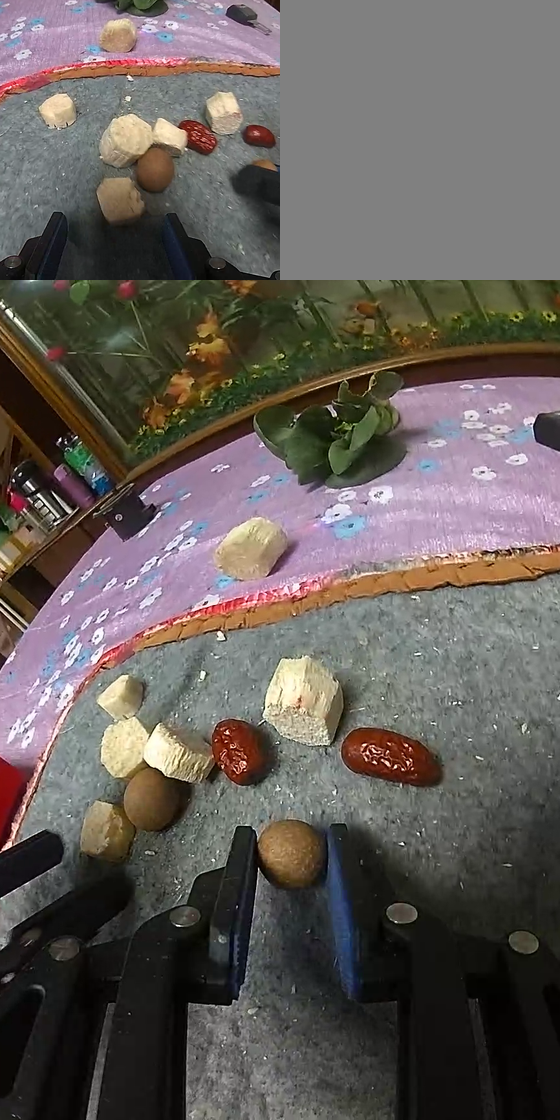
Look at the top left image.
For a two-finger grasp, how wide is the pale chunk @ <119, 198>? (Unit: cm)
roughly 2.3 cm
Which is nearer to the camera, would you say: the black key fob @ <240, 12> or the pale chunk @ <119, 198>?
Going with the pale chunk.
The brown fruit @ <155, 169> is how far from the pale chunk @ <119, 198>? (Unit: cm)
Estimated: 2.7 cm.
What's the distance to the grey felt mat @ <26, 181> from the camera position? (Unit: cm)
About 14.4 cm.
